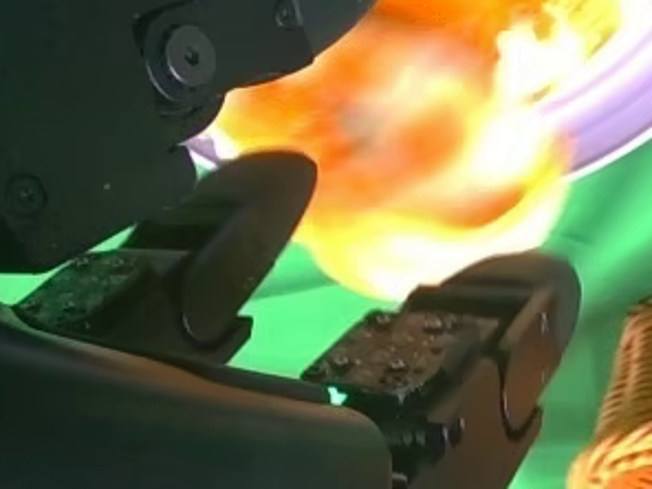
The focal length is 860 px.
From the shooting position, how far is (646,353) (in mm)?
314

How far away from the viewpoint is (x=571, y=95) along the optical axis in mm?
253

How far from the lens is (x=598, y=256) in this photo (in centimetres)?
31.1

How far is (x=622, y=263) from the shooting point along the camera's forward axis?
0.314 m

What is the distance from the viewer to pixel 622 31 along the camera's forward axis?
0.771ft
